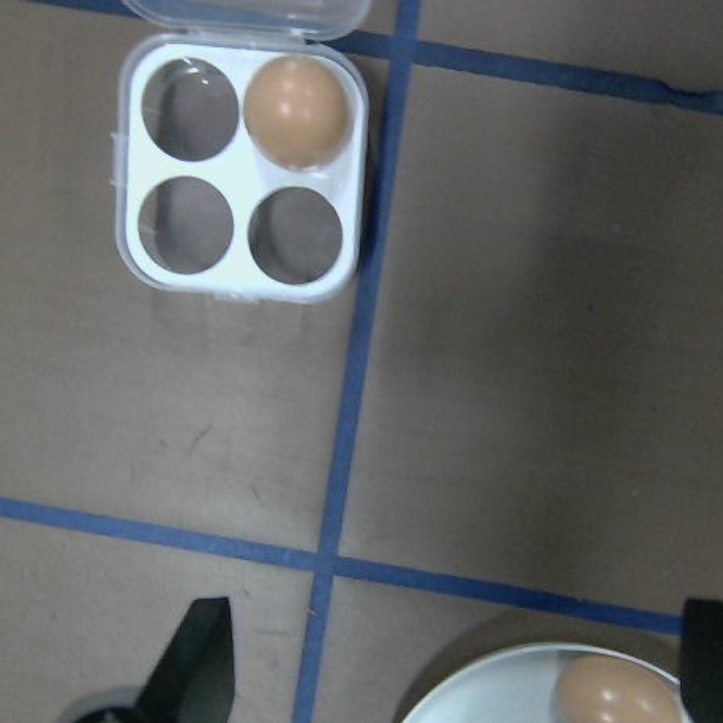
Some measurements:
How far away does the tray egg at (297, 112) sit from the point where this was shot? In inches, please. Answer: 10.8 inches.
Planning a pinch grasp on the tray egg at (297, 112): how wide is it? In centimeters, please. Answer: I'd say 4.0 centimeters.
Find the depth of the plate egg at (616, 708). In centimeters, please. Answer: Close to 32.4 centimeters.
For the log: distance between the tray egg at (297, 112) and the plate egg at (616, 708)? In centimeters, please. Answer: Straight line: 28.6 centimeters.
